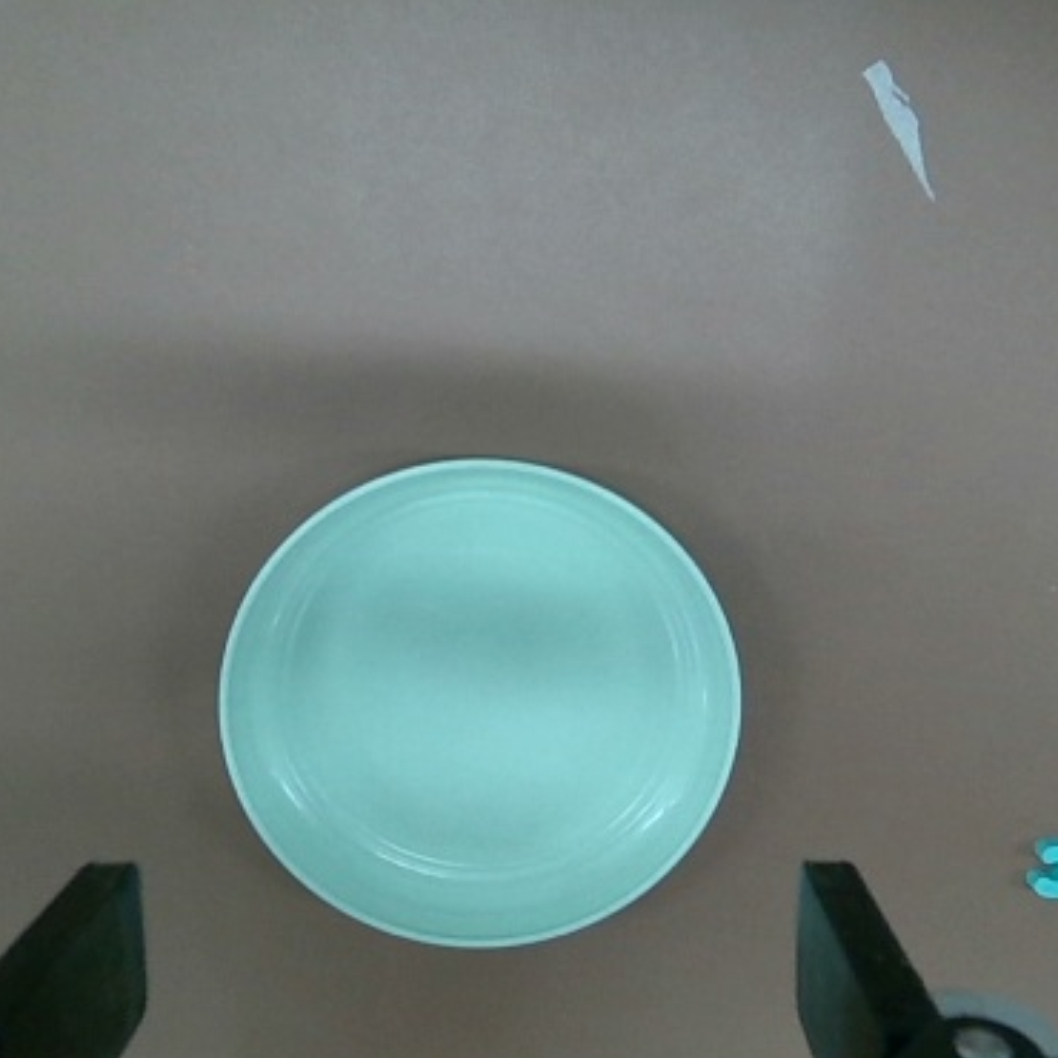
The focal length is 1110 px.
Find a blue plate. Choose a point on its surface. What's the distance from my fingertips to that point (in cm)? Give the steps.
Where the fingertips would meet: at (474, 886), depth ≈ 16.4 cm
Blue plate: at (481, 661), depth ≈ 44.1 cm
Ahead = object depth - fingertip depth = 44.1 - 16.4 = 27.7 cm
Right of the fingertips ≈ -1.4 cm
Down from the fingertips ≈ 1.5 cm
Straight-line distance = √(ahead² + right² + down²) = √(27.7² + (-1.4)² + 1.5²) = 27.8 cm
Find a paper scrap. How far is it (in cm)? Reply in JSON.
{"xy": [893, 104], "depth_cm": 41.1}
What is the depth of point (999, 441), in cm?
43.6
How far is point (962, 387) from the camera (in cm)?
43.2
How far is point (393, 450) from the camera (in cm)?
42.8
